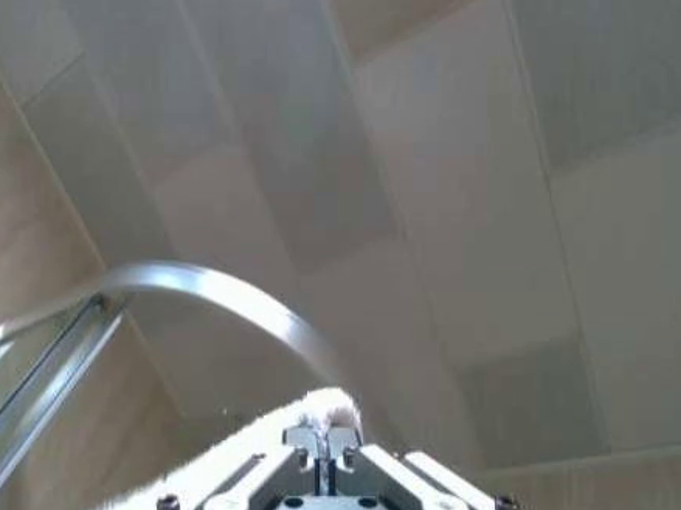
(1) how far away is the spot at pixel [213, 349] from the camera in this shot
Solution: 1.47 meters.
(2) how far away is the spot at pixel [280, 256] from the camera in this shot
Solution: 1.28 meters.
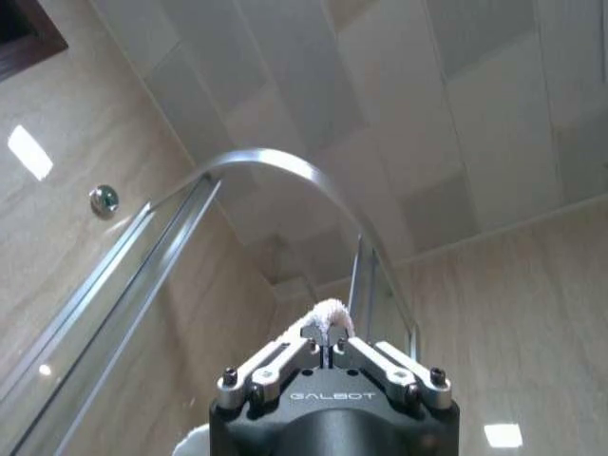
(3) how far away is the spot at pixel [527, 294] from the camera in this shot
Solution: 1.15 meters.
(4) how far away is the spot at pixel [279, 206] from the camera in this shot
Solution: 1.61 meters.
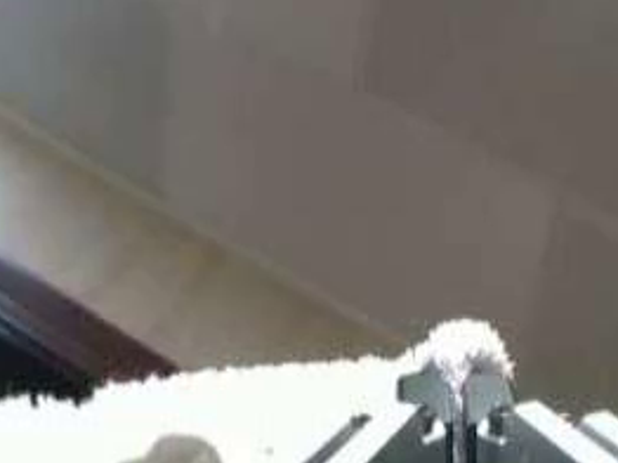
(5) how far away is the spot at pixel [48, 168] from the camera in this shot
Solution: 1.41 meters.
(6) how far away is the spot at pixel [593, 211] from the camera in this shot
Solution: 0.94 meters.
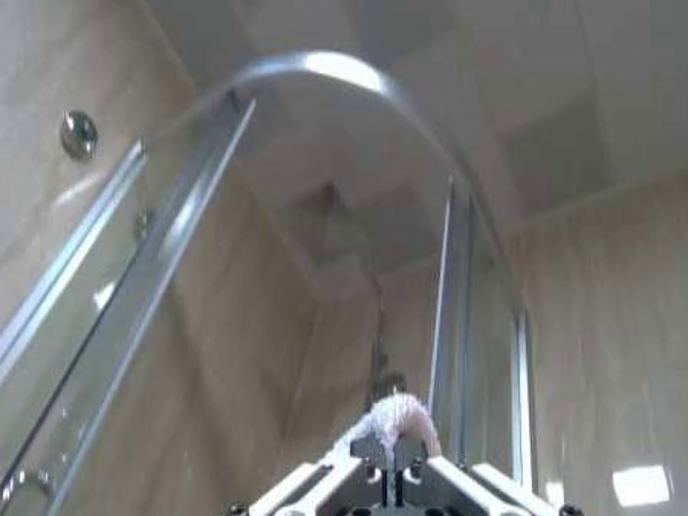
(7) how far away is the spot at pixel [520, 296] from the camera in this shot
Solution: 1.46 meters.
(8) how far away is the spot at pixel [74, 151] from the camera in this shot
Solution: 1.33 meters.
